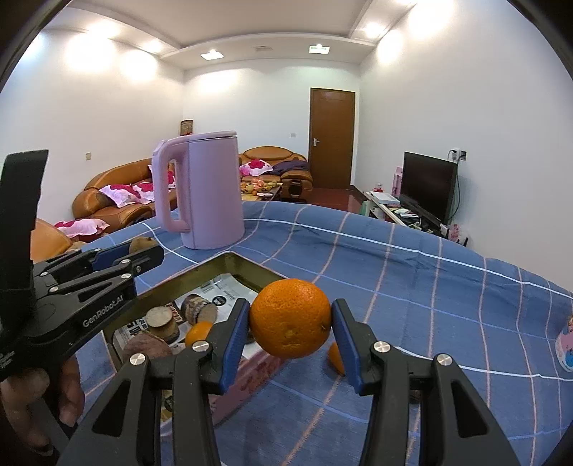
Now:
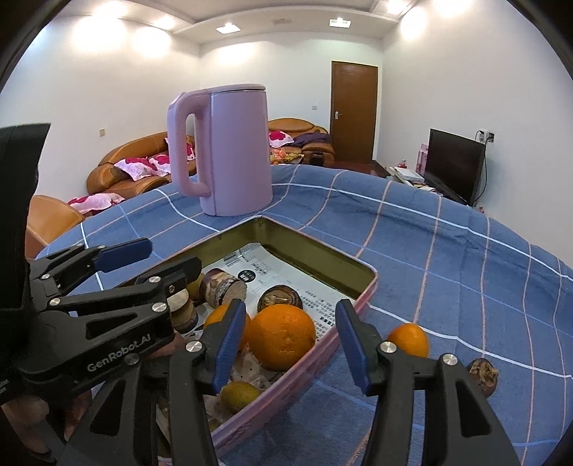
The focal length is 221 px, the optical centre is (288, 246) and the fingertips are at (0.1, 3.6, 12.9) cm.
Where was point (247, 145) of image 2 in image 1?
[221, 186]
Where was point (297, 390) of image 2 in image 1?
[254, 385]
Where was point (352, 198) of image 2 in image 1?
[312, 231]
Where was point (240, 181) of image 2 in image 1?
[215, 219]
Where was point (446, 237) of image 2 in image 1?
[397, 261]
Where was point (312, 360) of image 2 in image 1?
[260, 362]
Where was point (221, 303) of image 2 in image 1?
[197, 320]
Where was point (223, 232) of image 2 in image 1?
[199, 265]
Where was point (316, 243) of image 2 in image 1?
[274, 275]
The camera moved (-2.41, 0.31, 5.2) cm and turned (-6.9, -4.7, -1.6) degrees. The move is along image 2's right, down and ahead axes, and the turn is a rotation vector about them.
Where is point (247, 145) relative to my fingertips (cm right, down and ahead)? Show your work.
Same point in image 1: (221, 186)
Lens distortion: too large to triangulate
Depth ~ 30.7 cm
Right of the camera ~ -6.3 cm
Down from the camera ~ -15.4 cm
Offset = (right, down, depth) - fingertips = (-6.3, -15.4, 30.7) - (0.1, 3.6, 12.9) = (-6.4, -19.0, 17.8) cm
Between the fingers? no
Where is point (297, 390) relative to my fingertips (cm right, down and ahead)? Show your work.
Same point in image 1: (254, 385)
Lens distortion: significant, but it mostly cancels in the depth
With the camera's turn undone = (254, 385) rotated by (6.9, 4.7, 1.6) degrees = (271, 349)
Shift in y = 349 - 390 = -41 px
Pixels from centre = 349 - 246 = 103 px
Depth = (focal length * move down - pixels from centre * move ahead) / shift = (221 * 0.31 - 103 * 5.2) / (-41) = (68.51 - 535.6) / (-41) = -467.09 / (-41) = 11.4 cm
Right of the camera ~ 0.5 cm
Down from the camera ~ 8.8 cm
Offset = (right, down, depth) - fingertips = (0.5, 8.8, 11.4) - (0.1, 3.6, 12.9) = (0.4, 5.2, -1.5) cm
Between the fingers? no
